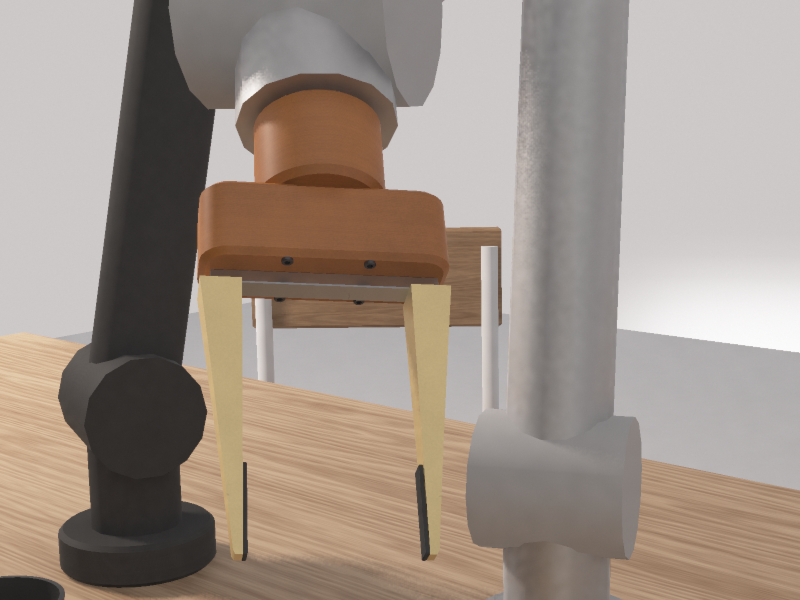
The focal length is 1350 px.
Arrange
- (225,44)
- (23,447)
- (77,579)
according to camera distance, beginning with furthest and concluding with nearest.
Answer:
(23,447)
(77,579)
(225,44)

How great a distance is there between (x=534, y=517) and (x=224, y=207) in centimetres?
40.3

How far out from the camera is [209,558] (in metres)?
1.134

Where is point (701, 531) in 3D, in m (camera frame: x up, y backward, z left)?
(-0.206, -1.198, -0.268)

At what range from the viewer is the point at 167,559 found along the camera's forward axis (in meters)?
1.095

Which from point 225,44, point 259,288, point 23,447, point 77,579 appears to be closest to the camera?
point 259,288

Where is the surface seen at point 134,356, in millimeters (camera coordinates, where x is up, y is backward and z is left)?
(-45, -1084, 213)

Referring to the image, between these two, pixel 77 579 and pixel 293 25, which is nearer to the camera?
pixel 293 25

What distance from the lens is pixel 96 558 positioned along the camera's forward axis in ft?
3.572

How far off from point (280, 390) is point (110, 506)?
665 millimetres

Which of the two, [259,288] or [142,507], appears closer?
[259,288]

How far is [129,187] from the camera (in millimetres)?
1081

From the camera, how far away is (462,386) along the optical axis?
4.807m

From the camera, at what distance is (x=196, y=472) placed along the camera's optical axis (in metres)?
1.408

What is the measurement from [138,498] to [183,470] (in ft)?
1.019

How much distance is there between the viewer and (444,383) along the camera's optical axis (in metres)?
0.540

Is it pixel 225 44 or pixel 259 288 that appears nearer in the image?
pixel 259 288

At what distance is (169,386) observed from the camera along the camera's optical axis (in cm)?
108.7

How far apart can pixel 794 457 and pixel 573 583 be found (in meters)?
3.146

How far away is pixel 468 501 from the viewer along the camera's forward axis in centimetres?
88.5

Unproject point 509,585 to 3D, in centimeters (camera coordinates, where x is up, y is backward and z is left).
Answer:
(-19.3, -91.1, -7.4)

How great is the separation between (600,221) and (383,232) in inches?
14.14

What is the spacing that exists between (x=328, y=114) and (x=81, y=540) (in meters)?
0.641
